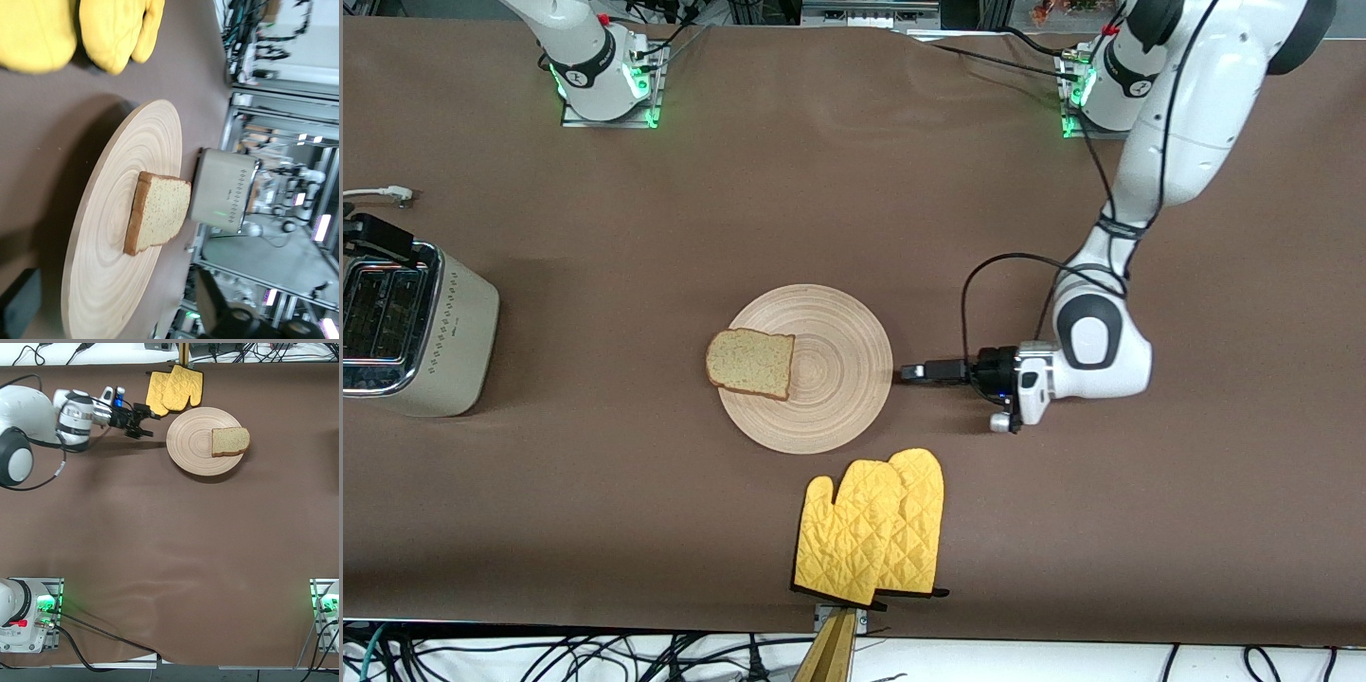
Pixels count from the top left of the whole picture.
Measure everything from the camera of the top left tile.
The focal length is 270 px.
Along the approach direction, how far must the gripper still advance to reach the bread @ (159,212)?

233 mm

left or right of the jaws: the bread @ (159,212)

Right

